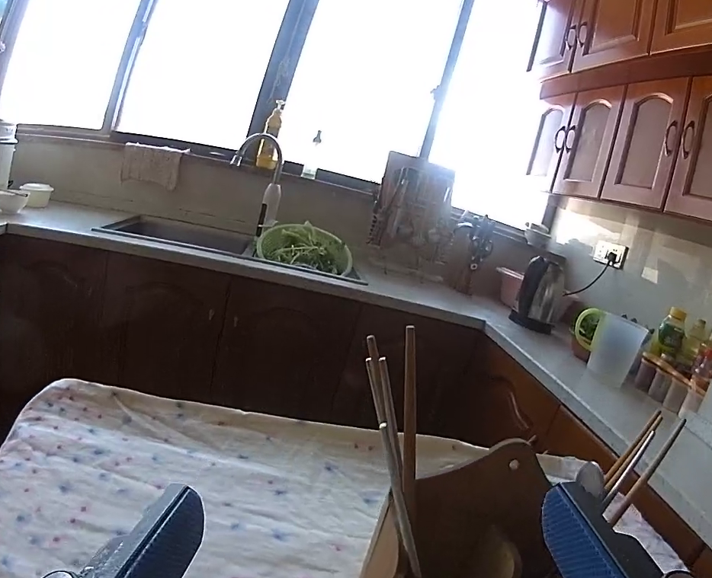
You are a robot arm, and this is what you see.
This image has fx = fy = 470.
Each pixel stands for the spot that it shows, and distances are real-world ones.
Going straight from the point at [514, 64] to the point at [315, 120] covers 94 centimetres.
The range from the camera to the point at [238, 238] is 159 centimetres.
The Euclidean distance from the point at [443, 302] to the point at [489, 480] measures 115 centimetres.
